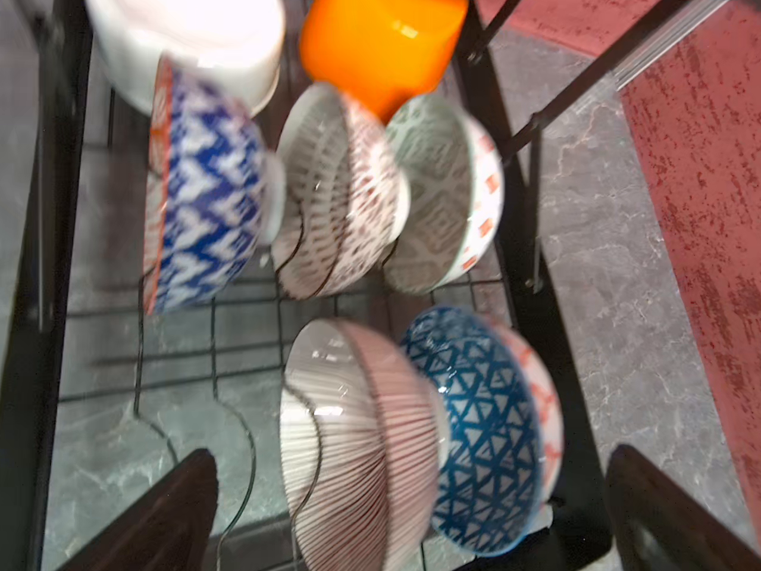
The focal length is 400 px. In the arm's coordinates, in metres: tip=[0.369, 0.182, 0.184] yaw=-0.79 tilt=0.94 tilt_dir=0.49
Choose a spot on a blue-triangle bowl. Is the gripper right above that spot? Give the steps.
Blue-triangle bowl: at (486, 434)
Spot straight below the gripper: (301, 449)
Offset right in the picture ≈ 0.084 m
Offset up in the picture ≈ 0.007 m
Picture right, in the arm's axes = (cos(yaw), sin(yaw)) = (cos(-0.79), sin(-0.79)) = (0.704, -0.710)
Picture up, in the arm's axes = (-sin(yaw), cos(yaw)) = (0.710, 0.704)
Move = offset right · picture right + offset up · picture up = 0.084 · (0.704, -0.710) + 0.007 · (0.710, 0.704) = (0.064, -0.055) m
Target = tip + move = (0.369, 0.182) + (0.064, -0.055) = (0.433, 0.127) m
Length of the move = √(0.064² + (-0.055)²) = 0.084 m
Lined up (within 0.02 m)? 0.084 ≥ 0.02, so no
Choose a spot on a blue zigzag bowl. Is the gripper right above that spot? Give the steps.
Blue zigzag bowl: at (207, 199)
Spot straight below the gripper: (301, 449)
Offset right in the picture ≈ -0.059 m
Offset up in the picture ≈ 0.087 m
Picture right, in the arm's axes = (cos(yaw), sin(yaw)) = (cos(-0.79), sin(-0.79)) = (0.704, -0.710)
Picture up, in the arm's axes = (-sin(yaw), cos(yaw)) = (0.710, 0.704)
Move = offset right · picture right + offset up · picture up = -0.059 · (0.704, -0.710) + 0.087 · (0.710, 0.704) = (0.020, 0.103) m
Target = tip + move = (0.369, 0.182) + (0.020, 0.103) = (0.389, 0.285) m
Length of the move = √(0.020² + 0.103²) = 0.105 m
Lined up (within 0.02 m)? 0.105 ≥ 0.02, so no
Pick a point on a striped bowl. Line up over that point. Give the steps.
Striped bowl: at (356, 454)
Spot straight below the gripper: (301, 449)
Offset right in the picture ≈ 0.029 m
Offset up in the picture ≈ -0.003 m
Picture right, in the arm's axes = (cos(yaw), sin(yaw)) = (cos(-0.79), sin(-0.79)) = (0.704, -0.710)
Picture up, in the arm's axes = (-sin(yaw), cos(yaw)) = (0.710, 0.704)
Move = offset right · picture right + offset up · picture up = 0.029 · (0.704, -0.710) + (-0.003) · (0.710, 0.704) = (0.018, -0.023) m
Target = tip + move = (0.369, 0.182) + (0.018, -0.023) = (0.387, 0.159) m
Length of the move = √(0.018² + (-0.023)²) = 0.029 m
Lined up already (within 0.02 m)? 0.029 ≥ 0.02, so no
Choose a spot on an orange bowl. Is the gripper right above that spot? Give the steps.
Orange bowl: at (380, 14)
Spot straight below the gripper: (301, 449)
Offset right in the picture ≈ 0.013 m
Offset up in the picture ≈ 0.231 m
Picture right, in the arm's axes = (cos(yaw), sin(yaw)) = (cos(-0.79), sin(-0.79)) = (0.704, -0.710)
Picture up, in the arm's axes = (-sin(yaw), cos(yaw)) = (0.710, 0.704)
Move = offset right · picture right + offset up · picture up = 0.013 · (0.704, -0.710) + 0.231 · (0.710, 0.704) = (0.173, 0.153) m
Target = tip + move = (0.369, 0.182) + (0.173, 0.153) = (0.542, 0.335) m
Length of the move = √(0.173² + 0.153²) = 0.231 m
Lined up (within 0.02 m)? 0.231 ≥ 0.02, so no
